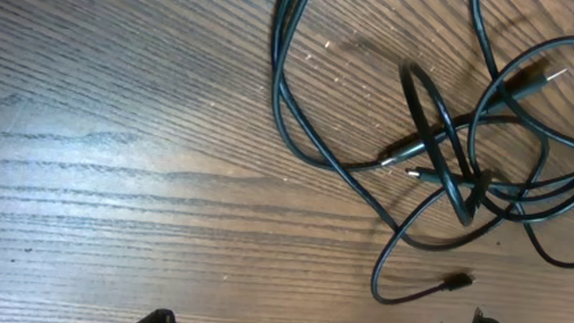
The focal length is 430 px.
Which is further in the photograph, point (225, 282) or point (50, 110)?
point (225, 282)

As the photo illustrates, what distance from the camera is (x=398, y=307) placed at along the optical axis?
14.39 inches

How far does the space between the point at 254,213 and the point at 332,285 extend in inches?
4.07

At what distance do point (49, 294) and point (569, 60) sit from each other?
1.114 feet

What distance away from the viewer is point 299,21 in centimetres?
19.9

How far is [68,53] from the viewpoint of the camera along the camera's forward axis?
0.18m

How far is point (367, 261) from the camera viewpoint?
314 mm

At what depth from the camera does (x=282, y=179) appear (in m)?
0.25

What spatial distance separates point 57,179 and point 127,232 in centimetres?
4.6

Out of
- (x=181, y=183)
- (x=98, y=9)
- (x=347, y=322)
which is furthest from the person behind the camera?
(x=347, y=322)

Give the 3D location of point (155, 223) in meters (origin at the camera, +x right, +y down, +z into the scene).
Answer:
(-0.071, 0.034, 0.242)

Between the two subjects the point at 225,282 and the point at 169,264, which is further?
the point at 225,282

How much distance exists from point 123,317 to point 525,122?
28.7 centimetres

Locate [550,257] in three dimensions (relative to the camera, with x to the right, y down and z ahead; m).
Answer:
(0.260, 0.094, 0.394)

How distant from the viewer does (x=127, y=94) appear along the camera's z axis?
0.20m

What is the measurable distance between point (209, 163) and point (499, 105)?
0.585 feet

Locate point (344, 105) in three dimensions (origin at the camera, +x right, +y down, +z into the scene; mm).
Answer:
(31, -30, 230)

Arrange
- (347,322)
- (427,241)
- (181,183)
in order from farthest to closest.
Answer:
(347,322)
(427,241)
(181,183)

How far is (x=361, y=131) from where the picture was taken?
0.800 feet

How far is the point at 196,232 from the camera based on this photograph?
253 millimetres

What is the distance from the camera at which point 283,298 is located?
12.27 inches

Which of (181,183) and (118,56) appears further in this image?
(181,183)

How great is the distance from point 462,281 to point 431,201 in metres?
0.13
